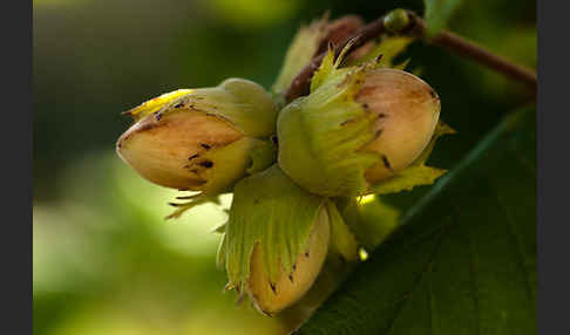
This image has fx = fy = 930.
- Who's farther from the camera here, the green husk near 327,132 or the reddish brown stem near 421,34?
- The reddish brown stem
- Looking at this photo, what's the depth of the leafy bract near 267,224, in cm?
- 13.5 centimeters
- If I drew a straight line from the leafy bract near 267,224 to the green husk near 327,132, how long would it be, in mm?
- 16 millimeters
